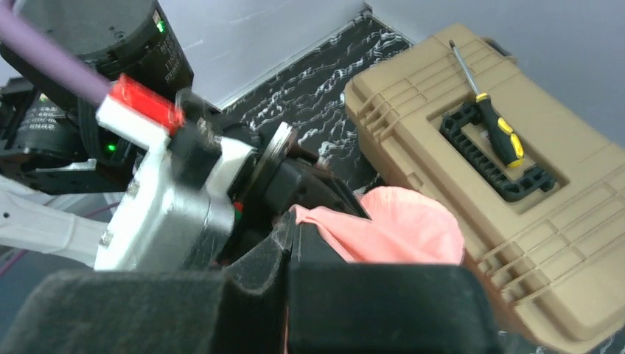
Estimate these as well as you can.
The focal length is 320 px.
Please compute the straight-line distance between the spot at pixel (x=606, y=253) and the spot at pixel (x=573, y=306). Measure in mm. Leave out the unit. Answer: 70
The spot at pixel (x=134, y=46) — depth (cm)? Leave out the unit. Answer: 13.8
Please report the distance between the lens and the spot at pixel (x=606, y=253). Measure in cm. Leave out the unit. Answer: 33.0
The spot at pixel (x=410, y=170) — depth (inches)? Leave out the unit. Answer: 17.2
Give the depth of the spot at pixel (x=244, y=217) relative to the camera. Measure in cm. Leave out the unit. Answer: 16.3
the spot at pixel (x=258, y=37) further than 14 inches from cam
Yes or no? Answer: Yes.
